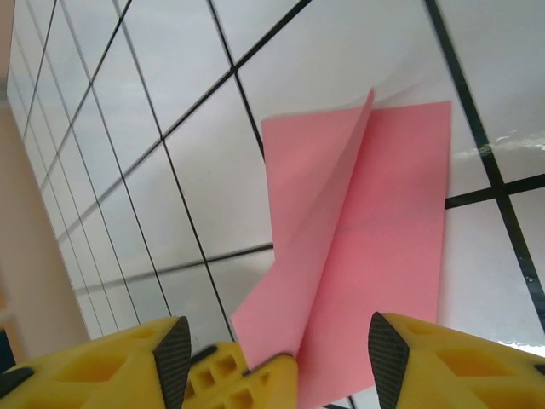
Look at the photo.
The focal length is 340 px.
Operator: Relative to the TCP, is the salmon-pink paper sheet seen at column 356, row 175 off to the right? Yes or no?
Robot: Yes.
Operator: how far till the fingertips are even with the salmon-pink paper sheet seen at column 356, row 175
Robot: The remaining forward travel before the fingers are even with the salmon-pink paper sheet seen at column 356, row 175 is 7.1 cm.
